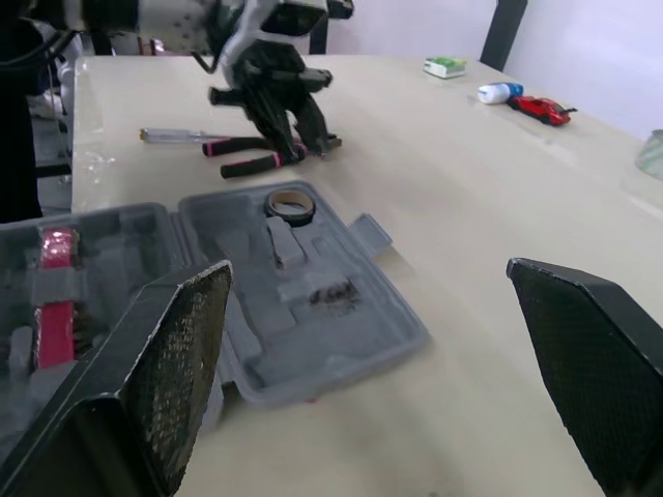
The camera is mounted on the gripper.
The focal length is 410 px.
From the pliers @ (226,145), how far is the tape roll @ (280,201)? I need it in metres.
About 0.125 metres

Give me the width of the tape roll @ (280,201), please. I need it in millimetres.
About 44 millimetres

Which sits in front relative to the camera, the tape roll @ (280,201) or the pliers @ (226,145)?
The tape roll

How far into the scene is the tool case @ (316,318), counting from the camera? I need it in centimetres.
About 26.7 centimetres

